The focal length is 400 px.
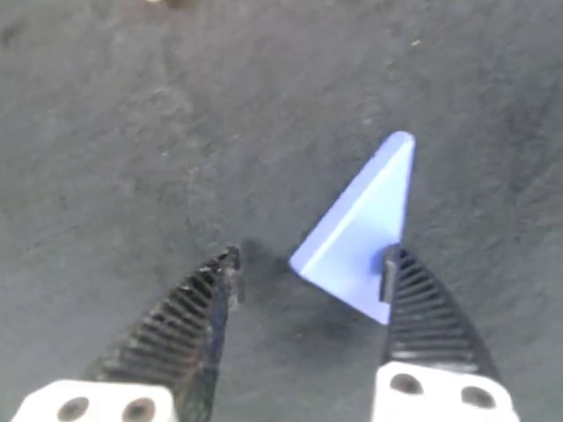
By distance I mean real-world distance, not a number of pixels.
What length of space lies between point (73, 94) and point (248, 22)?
4.6 cm

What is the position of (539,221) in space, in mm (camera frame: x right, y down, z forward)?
(74, 5, 113)

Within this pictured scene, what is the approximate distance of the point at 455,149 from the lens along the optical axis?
10.4 cm

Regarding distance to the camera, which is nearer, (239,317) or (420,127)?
(420,127)

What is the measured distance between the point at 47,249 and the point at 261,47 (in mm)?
85

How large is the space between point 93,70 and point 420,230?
9.5cm

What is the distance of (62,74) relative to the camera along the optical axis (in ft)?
0.32

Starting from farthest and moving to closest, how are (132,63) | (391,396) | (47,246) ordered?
(47,246) > (132,63) > (391,396)

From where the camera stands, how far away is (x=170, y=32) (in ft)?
0.30

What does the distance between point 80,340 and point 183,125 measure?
0.08 metres

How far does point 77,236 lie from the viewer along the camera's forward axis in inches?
4.56

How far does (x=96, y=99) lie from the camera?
99 millimetres

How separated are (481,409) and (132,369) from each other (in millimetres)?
66

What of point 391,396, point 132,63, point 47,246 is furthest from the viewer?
point 47,246

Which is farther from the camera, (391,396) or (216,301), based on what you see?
(216,301)

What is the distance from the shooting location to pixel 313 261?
0.12 metres

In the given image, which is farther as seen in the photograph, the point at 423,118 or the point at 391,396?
the point at 423,118

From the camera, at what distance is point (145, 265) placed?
0.12 meters

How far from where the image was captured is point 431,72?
0.313 feet

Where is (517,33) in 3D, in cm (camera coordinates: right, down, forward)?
(5.5, -3.9, 9.2)

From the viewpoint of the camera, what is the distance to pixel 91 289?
12.4 centimetres

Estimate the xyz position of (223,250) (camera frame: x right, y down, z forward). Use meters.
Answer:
(-0.016, 0.013, 0.118)

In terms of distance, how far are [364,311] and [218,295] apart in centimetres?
5.0
